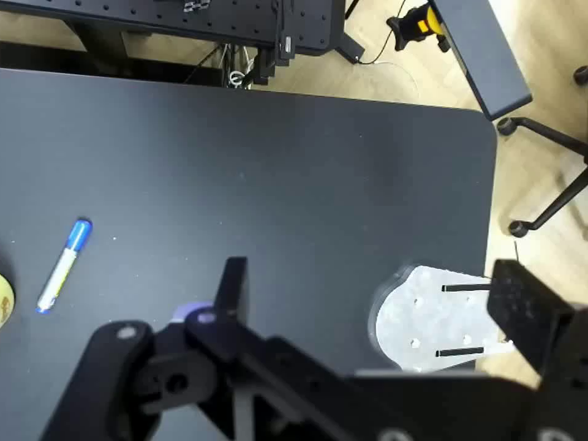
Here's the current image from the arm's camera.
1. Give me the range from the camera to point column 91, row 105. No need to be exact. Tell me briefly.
0.57 meters.
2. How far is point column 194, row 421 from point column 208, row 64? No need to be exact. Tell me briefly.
Around 1.03 meters.
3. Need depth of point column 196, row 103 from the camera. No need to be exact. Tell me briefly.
Roughly 0.61 meters.
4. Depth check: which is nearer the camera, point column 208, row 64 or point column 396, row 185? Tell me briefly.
Point column 396, row 185, it seems.
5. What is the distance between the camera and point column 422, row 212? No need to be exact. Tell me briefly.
Close to 0.74 meters.
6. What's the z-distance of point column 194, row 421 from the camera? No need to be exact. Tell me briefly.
0.66 meters, roughly.
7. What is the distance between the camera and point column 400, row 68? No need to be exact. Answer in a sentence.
The depth is 1.57 meters.
